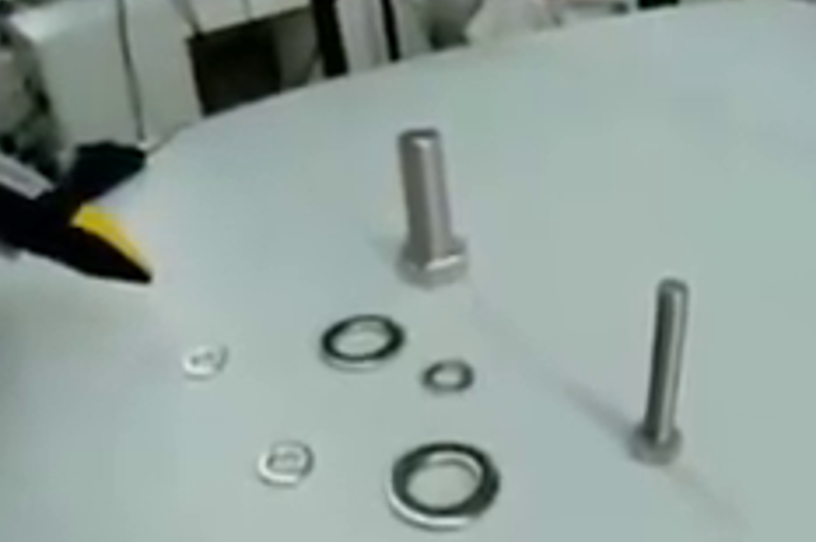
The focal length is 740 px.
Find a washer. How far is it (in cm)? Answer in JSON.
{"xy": [425, 456], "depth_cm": 24.5}
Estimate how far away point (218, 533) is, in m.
0.23
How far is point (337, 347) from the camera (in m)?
0.31
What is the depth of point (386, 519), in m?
0.23
